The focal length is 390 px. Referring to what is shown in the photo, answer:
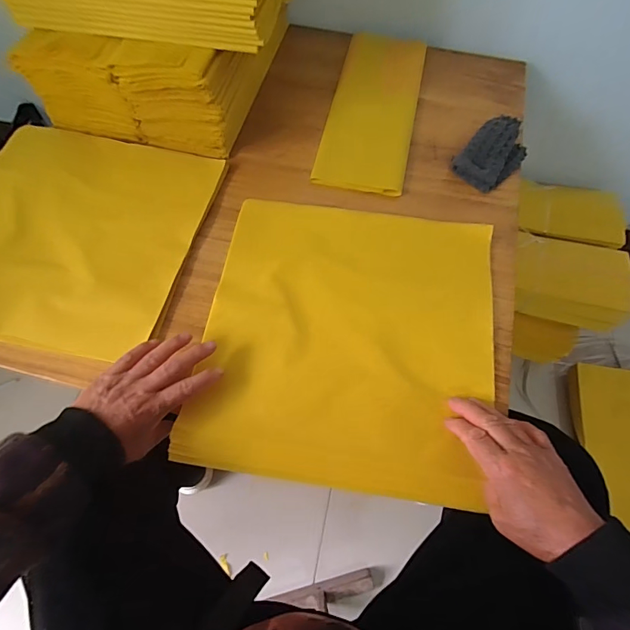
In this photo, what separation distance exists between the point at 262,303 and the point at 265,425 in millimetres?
136

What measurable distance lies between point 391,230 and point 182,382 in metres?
0.293

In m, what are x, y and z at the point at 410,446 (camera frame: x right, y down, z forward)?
(0.095, 0.131, 0.389)

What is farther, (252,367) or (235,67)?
(235,67)

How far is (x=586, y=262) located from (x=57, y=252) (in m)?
0.823

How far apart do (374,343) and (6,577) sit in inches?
14.06

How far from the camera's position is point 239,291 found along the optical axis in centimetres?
45.6

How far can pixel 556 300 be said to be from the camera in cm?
70.3

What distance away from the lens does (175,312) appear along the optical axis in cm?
45.1

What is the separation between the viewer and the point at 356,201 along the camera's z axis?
50.5 centimetres

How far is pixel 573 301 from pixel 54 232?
81.7 cm

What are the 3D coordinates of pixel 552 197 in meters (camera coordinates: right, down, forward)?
(0.461, -0.229, 0.755)

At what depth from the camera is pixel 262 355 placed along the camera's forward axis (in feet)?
1.394

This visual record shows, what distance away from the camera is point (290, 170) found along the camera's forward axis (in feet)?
1.750

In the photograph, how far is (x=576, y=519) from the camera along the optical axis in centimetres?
29.5

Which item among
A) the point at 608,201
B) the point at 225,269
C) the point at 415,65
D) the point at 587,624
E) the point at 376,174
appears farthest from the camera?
the point at 608,201

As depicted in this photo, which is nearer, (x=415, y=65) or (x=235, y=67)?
(x=235, y=67)

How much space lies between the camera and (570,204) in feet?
2.456

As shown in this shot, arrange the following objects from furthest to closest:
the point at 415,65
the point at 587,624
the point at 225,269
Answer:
the point at 415,65 → the point at 225,269 → the point at 587,624

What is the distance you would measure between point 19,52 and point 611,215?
0.957 meters

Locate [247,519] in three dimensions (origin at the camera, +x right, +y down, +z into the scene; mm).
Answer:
(-134, 405, 772)

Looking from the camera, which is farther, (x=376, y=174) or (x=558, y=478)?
(x=376, y=174)

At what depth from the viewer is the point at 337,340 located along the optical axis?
433 millimetres
